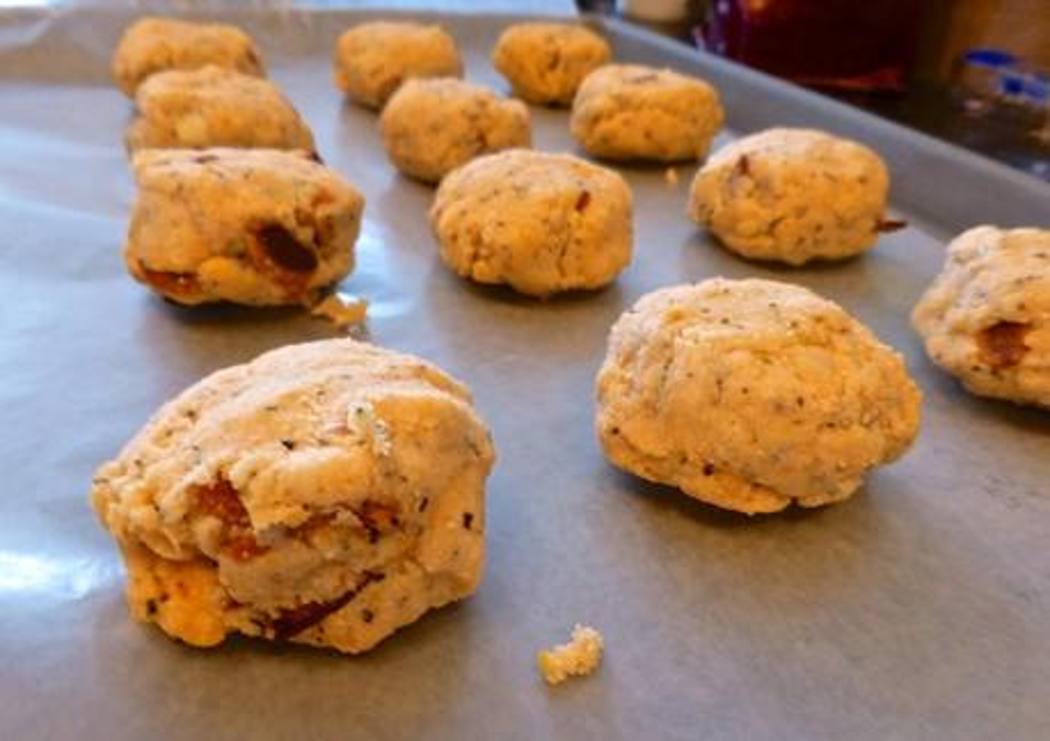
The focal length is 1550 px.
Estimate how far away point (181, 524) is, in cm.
20.0
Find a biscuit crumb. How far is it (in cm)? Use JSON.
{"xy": [573, 657], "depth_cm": 20.8}
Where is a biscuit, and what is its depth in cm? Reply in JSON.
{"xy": [303, 499], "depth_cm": 19.5}
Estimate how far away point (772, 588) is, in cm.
22.5
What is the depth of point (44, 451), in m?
0.246
